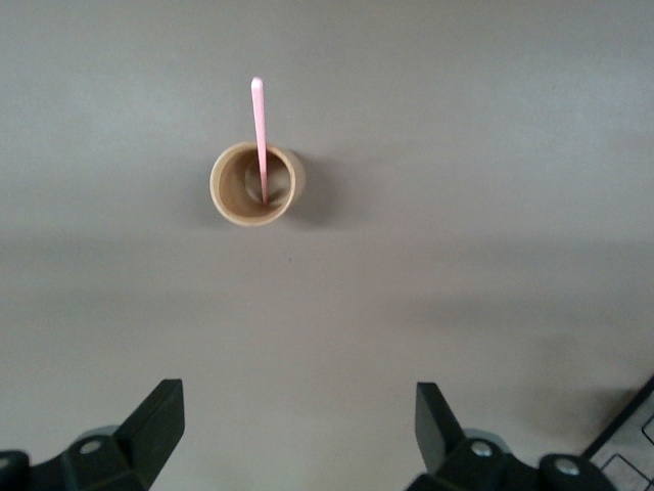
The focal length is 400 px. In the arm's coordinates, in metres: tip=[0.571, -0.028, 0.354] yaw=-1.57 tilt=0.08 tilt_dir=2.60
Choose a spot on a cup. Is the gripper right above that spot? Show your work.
Cup: pixel (235, 181)
Where the gripper would land: (330, 241)
Error right in the image: about -0.105 m
Error up in the image: about 0.080 m
Image right, in the arm's axes = (cos(yaw), sin(yaw)) = (cos(-1.57), sin(-1.57)) = (0.001, -1.000)
Image up, in the arm's axes = (-sin(yaw), cos(yaw)) = (1.000, 0.001)
Move = error right * image right + error up * image up = -0.105 * (0.001, -1.000) + 0.080 * (1.000, 0.001) = (0.080, 0.105) m
Target = tip + move = (0.571, -0.028) + (0.080, 0.105) = (0.651, 0.077) m
Distance to move = sqrt(0.080^2 + 0.105^2) = 0.132 m
Lined up (within 0.02 m)? 0.132 >= 0.02, so no
